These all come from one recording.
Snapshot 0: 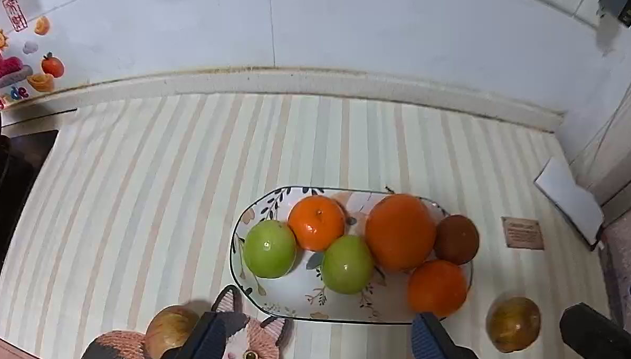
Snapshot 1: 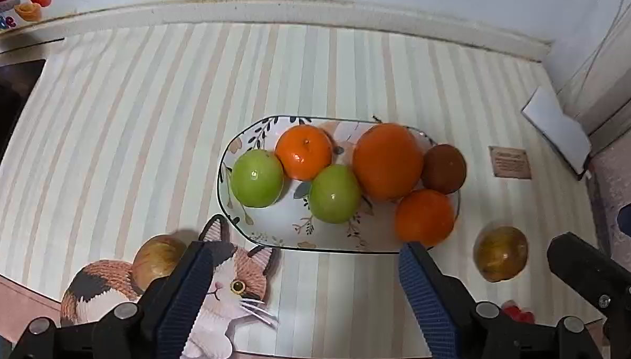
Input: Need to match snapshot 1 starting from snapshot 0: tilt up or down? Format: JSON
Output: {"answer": "down"}
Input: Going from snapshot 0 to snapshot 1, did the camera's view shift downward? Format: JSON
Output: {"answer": "yes"}
